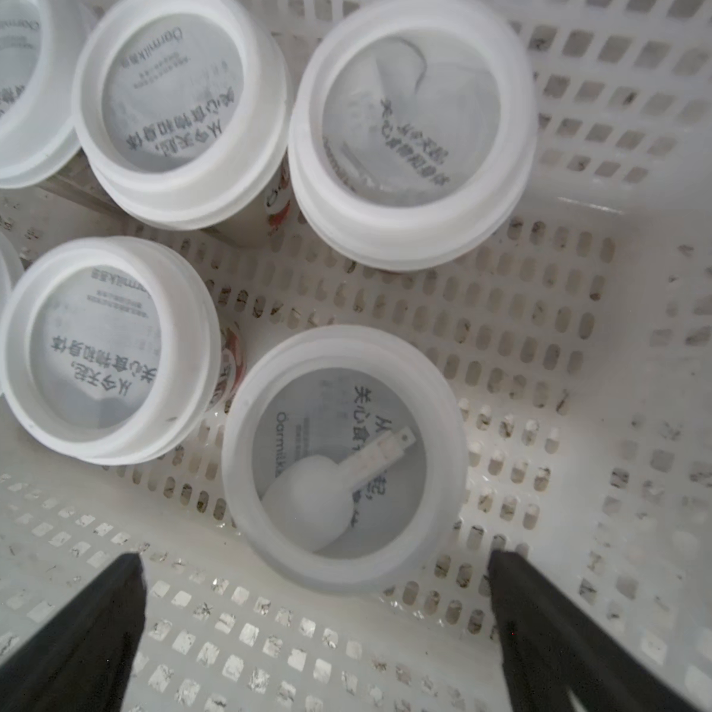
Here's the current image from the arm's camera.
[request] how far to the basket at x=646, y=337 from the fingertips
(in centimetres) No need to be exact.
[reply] 16
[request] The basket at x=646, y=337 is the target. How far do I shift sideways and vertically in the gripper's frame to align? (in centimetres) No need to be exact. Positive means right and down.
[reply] 13, -2
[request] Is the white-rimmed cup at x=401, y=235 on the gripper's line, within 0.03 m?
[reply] No
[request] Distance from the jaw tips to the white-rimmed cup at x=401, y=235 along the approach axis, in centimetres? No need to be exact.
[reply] 4
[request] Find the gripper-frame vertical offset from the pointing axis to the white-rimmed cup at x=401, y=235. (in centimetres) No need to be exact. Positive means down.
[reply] -7
